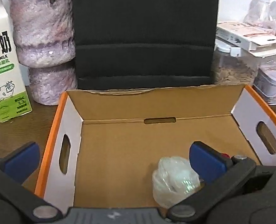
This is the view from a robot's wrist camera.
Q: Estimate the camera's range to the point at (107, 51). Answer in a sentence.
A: The estimated depth of the point at (107, 51) from the camera is 0.402 m.
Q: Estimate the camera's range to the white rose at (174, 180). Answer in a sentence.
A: The estimated depth of the white rose at (174, 180) from the camera is 0.257 m.
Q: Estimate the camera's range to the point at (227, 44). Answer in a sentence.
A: The estimated depth of the point at (227, 44) from the camera is 0.422 m.
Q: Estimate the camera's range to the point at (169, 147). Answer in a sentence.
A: The estimated depth of the point at (169, 147) from the camera is 0.374 m.
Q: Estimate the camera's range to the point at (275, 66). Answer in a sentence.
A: The estimated depth of the point at (275, 66) from the camera is 0.490 m.
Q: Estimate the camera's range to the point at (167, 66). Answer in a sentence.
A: The estimated depth of the point at (167, 66) from the camera is 0.427 m.
